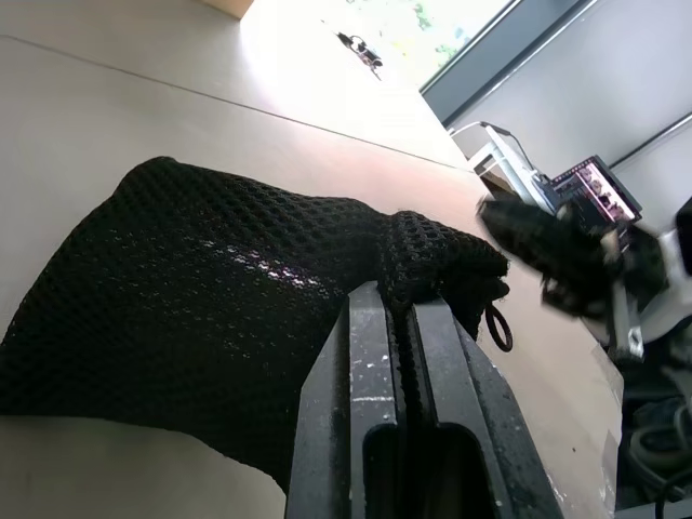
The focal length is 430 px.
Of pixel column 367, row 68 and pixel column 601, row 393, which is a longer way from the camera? Pixel column 367, row 68.
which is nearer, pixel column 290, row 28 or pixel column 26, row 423 Pixel column 26, row 423.
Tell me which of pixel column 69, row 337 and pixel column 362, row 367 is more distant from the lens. Pixel column 69, row 337.
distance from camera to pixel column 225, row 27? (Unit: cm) 34.7 centimetres.
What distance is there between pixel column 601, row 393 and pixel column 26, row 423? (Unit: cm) 51.3 centimetres.
